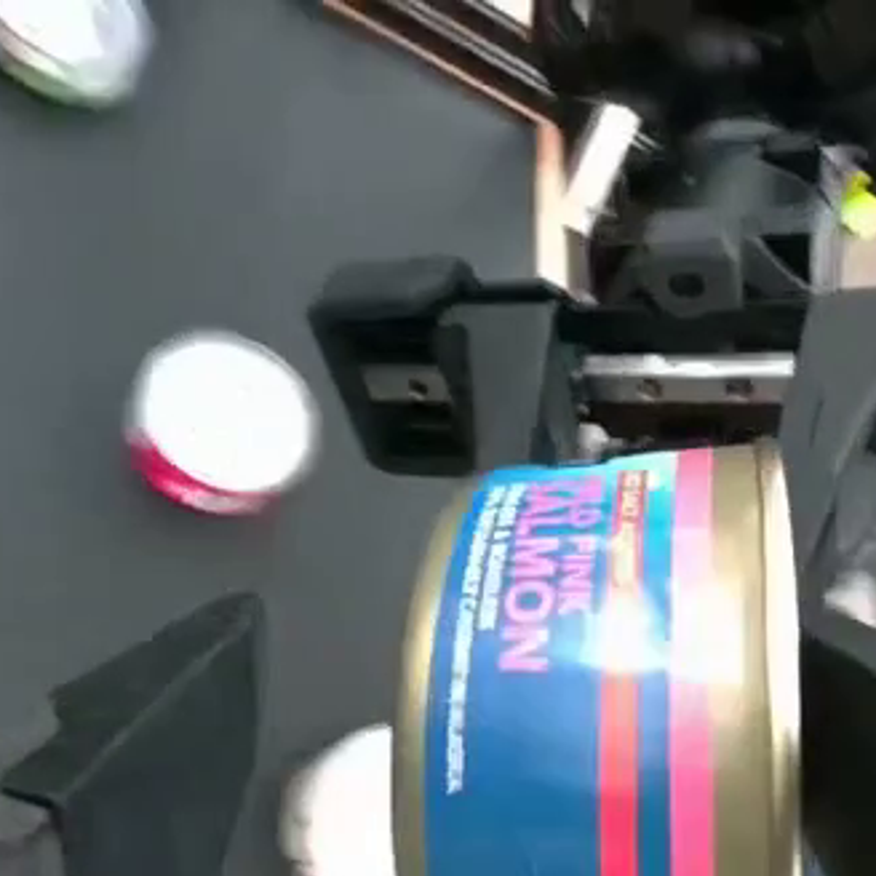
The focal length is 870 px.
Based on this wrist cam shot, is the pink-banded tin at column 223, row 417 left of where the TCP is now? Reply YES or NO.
YES
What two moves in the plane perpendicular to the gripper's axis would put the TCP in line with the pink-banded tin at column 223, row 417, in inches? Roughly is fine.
left: 4 in, then down: 2 in
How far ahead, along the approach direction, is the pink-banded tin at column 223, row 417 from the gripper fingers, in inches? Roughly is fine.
12 in
